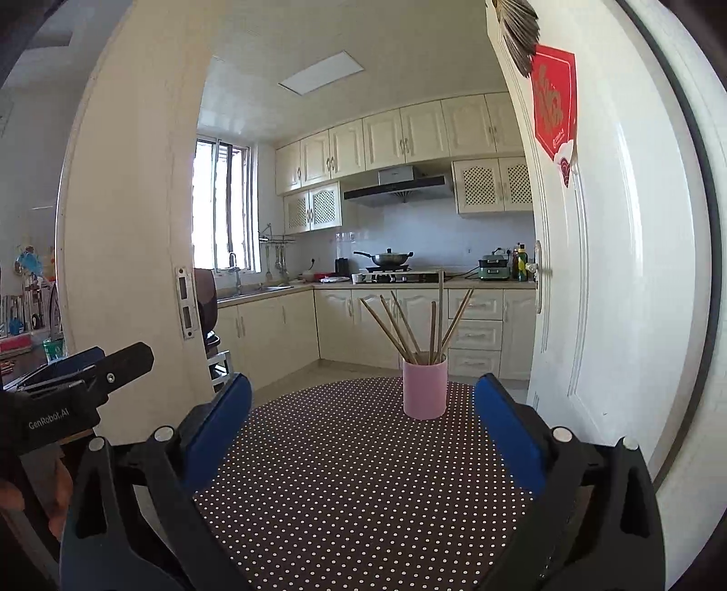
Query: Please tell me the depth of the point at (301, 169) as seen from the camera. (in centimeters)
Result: roughly 256.0 centimeters
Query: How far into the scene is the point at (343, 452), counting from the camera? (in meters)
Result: roughly 0.380 meters
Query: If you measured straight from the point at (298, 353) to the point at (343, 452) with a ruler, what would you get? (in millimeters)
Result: roughly 1997 millimeters
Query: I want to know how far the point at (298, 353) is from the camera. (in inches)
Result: roughly 90.4 inches
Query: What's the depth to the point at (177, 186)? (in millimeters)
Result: roughly 427 millimeters
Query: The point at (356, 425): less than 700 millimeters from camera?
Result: yes
